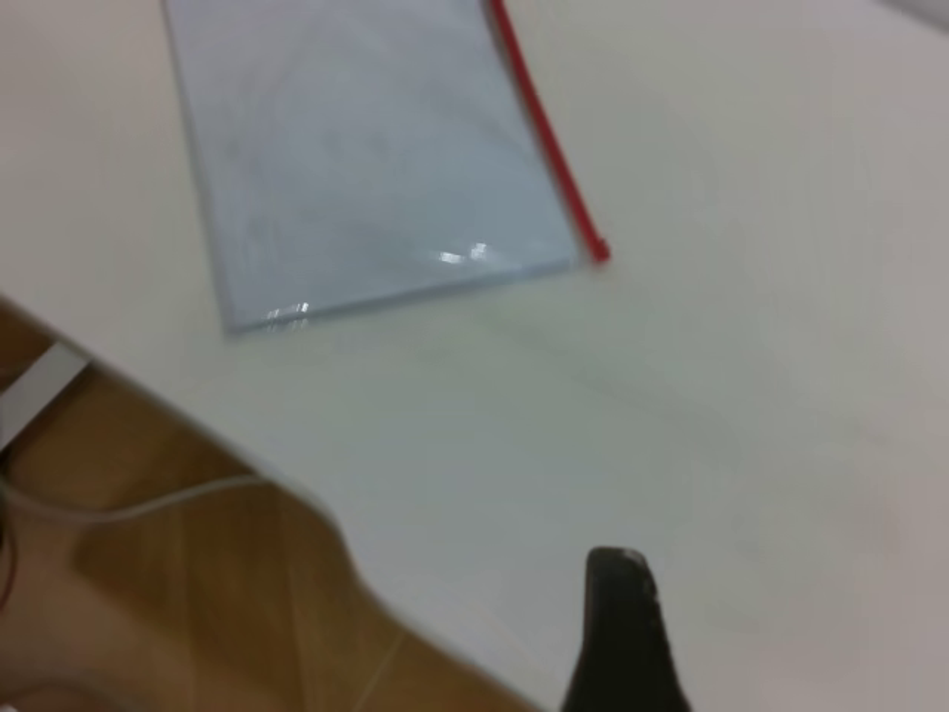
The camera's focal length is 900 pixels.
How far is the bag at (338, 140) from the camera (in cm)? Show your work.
Actual size ≈ 23.3 cm
Edge pixels: (194, 168), (539, 102)
Apparent size = √((539 - 194)² + (168 - 102)²) = 351 px
Depth = focal length × actual size / apparent size = 900 × 23.3 / 351 = 59.7 cm
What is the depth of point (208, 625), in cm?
117.1
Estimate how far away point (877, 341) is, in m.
0.56
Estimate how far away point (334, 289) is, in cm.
53.8
